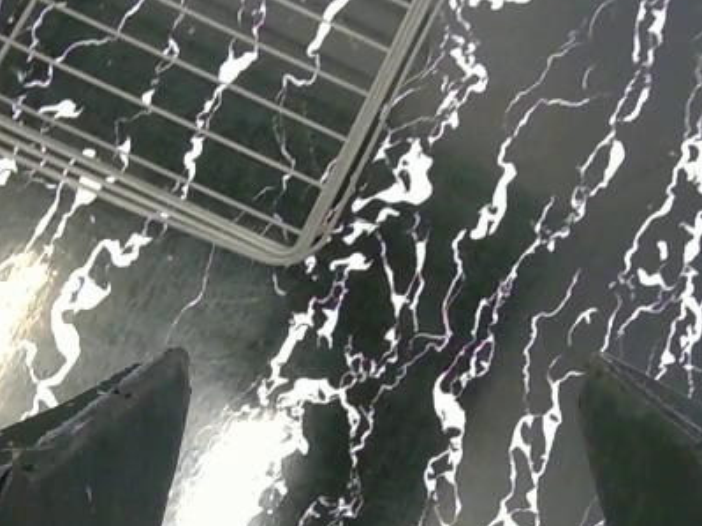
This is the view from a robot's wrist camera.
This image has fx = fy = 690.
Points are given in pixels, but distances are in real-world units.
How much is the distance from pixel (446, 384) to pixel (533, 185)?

0.134 metres

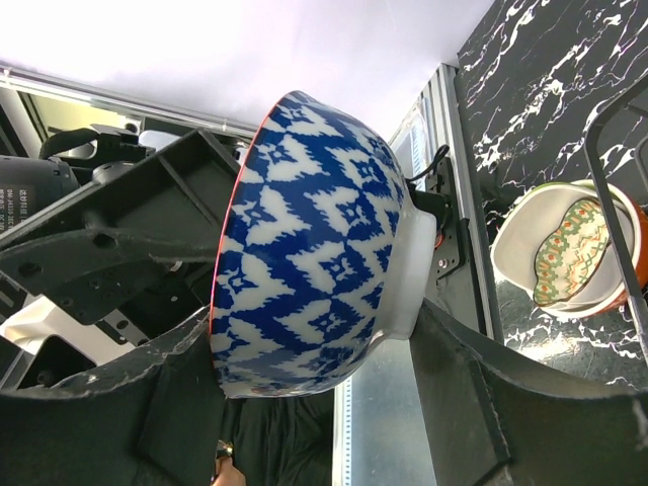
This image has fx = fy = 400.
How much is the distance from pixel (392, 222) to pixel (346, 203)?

0.018 metres

